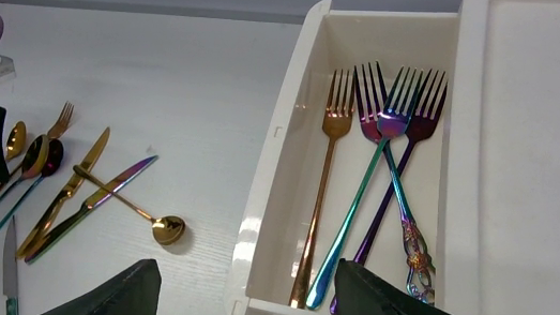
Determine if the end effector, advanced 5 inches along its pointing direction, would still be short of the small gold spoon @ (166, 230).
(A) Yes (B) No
A
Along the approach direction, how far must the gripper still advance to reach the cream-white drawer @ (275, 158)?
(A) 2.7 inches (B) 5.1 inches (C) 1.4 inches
B
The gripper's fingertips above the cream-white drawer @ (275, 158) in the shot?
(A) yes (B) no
B
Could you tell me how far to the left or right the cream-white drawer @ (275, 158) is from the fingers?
0.8 inches right
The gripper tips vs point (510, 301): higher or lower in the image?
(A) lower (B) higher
B
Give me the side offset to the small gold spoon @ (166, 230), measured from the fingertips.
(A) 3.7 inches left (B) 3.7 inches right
A
